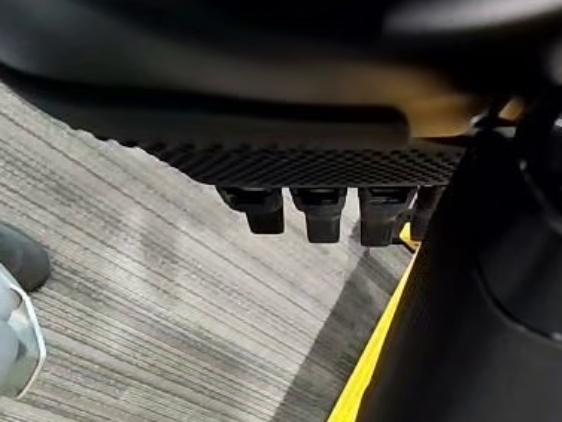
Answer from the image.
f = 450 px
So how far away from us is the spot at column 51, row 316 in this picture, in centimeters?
About 55.2 centimeters.

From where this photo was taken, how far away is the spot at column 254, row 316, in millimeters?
Its depth is about 654 millimeters.

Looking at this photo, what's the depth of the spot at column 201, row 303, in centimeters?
About 62.4 centimeters from the camera.

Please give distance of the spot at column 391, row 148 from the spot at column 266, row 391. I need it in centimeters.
It comes to 64.7 centimeters.

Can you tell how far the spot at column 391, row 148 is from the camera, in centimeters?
The camera is 7.2 centimeters from the spot at column 391, row 148.

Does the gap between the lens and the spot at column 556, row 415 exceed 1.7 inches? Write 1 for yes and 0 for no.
1

